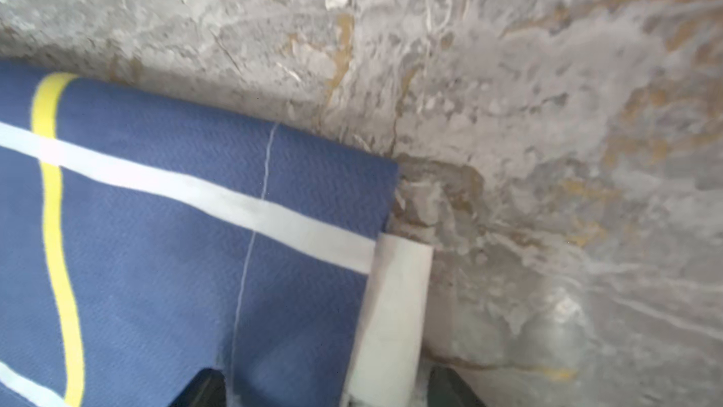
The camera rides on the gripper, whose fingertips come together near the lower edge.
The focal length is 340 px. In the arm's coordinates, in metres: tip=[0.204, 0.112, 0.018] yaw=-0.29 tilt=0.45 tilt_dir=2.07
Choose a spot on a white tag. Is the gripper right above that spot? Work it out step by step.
White tag: pixel (393, 312)
Where the gripper would land: (337, 388)
Gap right in the image ≈ 0.014 m
Gap up in the image ≈ 0.021 m
Image right, in the arm's axes = (cos(yaw), sin(yaw)) = (cos(-0.29), sin(-0.29)) = (0.958, -0.286)
Image up, in the arm's axes = (-sin(yaw), cos(yaw)) = (0.286, 0.958)
Move = gap right × image right + gap up × image up = 0.014 × (0.958, -0.286) + 0.021 × (0.286, 0.958) = (0.019, 0.016) m
New position = tip + move = (0.204, 0.112) + (0.019, 0.016) = (0.223, 0.128) m
Length of the move = √(0.019² + 0.016²) = 0.025 m
Lined up (within 0.02 m)? 0.025 ≥ 0.02, so no
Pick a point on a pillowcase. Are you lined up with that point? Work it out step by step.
Pillowcase: pixel (150, 261)
Where the gripper would land: (337, 388)
Gap right in the image ≈ -0.058 m
Gap up in the image ≈ 0.030 m
Image right, in the arm's axes = (cos(yaw), sin(yaw)) = (cos(-0.29), sin(-0.29)) = (0.958, -0.286)
Image up, in the arm's axes = (-sin(yaw), cos(yaw)) = (0.286, 0.958)
Move = gap right × image right + gap up × image up = -0.058 × (0.958, -0.286) + 0.030 × (0.286, 0.958) = (-0.047, 0.045) m
New position = tip + move = (0.204, 0.112) + (-0.047, 0.045) = (0.157, 0.157) m
Length of the move = √((-0.047)² + 0.045²) = 0.065 m
Lined up (within 0.02 m)? 0.065 ≥ 0.02, so no
